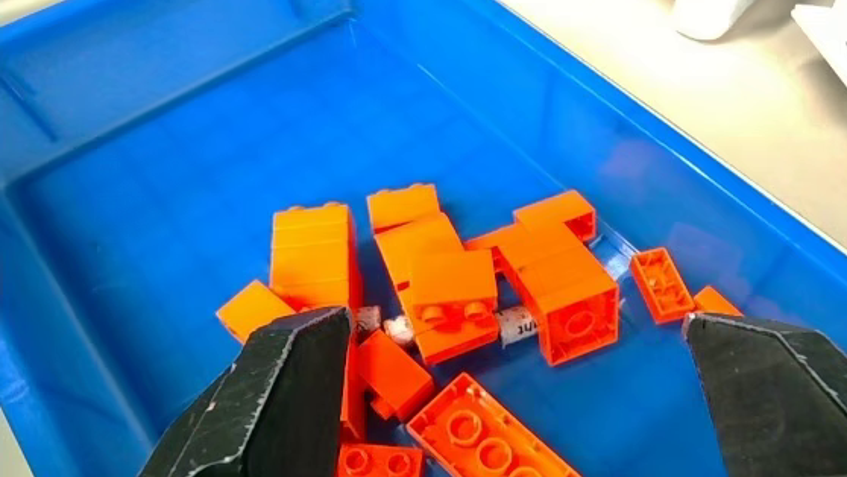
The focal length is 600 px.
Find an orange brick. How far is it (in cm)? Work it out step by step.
Position in the image: (254, 307)
Endpoints: (231, 331), (275, 294)
Size in pixels = √((275 - 231)² + (331 - 294)²) = 57 px
Real size ≈ 1.8 cm
Distance = focal length · real size / size in pixels = 600 · 1.8 / 57 = 18.9 cm
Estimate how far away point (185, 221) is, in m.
0.265
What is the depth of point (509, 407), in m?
0.210
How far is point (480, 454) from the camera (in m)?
0.191
